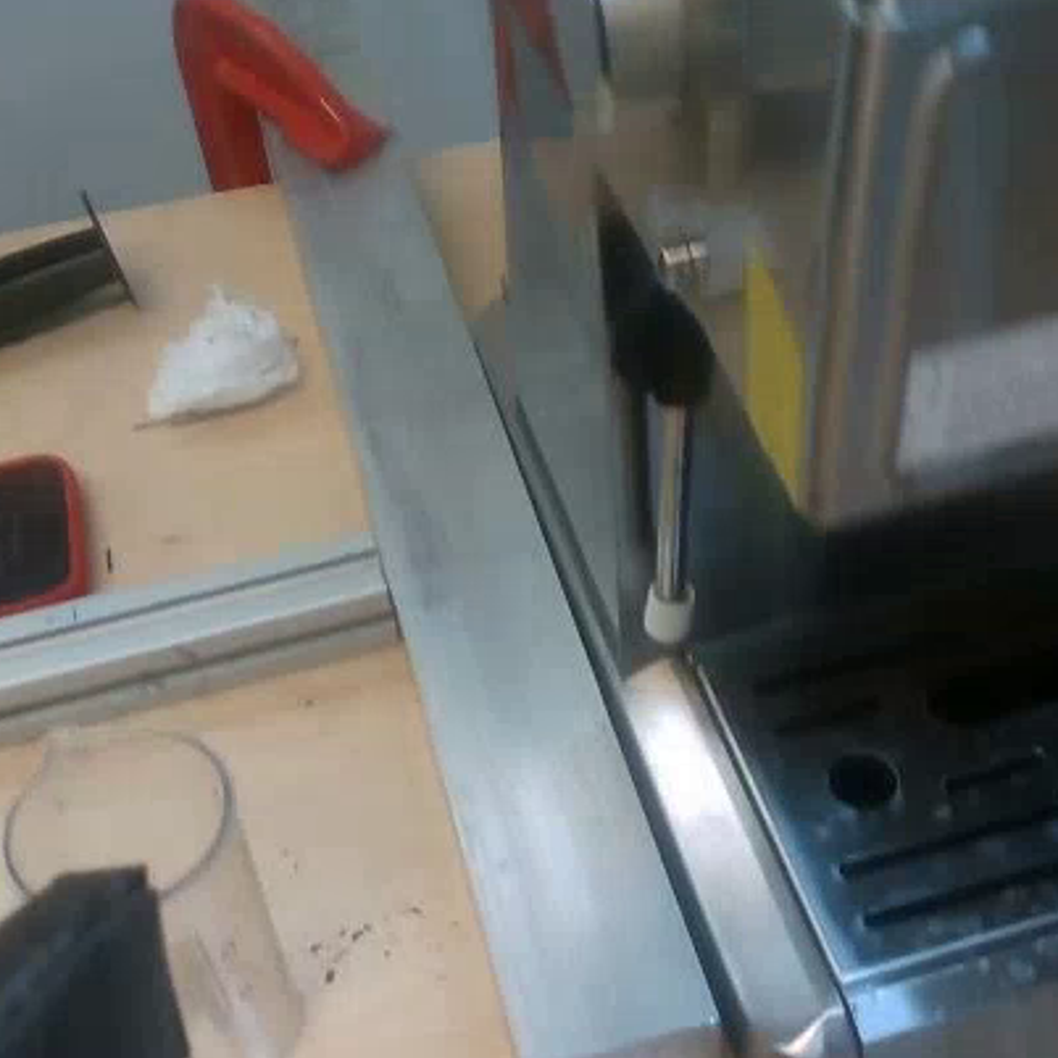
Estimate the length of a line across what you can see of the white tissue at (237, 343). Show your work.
True size ≈ 4.7 cm
Endpoints: (160, 359), (284, 334)
Size in the image = √((284 - 160)² + (359 - 334)²) = 126 px
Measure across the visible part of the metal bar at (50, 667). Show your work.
True size ≈ 3.7 cm
Endpoints: (37, 613), (65, 723)
Size in the image = √((65 - 37)² + (723 - 613)²) = 114 px
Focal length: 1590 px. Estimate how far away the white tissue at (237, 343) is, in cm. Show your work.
Distance = focal length · true size / size in the image = 1590 · 4.7 / 126 = 59.3 cm
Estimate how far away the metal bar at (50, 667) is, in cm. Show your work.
Distance = focal length · true size / size in the image = 1590 · 3.7 / 114 = 51.6 cm
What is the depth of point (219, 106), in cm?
68.8
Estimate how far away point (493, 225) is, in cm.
67.4
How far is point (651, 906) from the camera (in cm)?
41.4
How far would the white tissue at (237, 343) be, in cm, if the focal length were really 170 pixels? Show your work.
Distance = focal length · true size / size in the image = 170 · 4.7 / 126 = 6.3 cm
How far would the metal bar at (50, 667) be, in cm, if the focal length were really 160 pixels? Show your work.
Distance = focal length · true size / size in the image = 160 · 3.7 / 114 = 5.2 cm
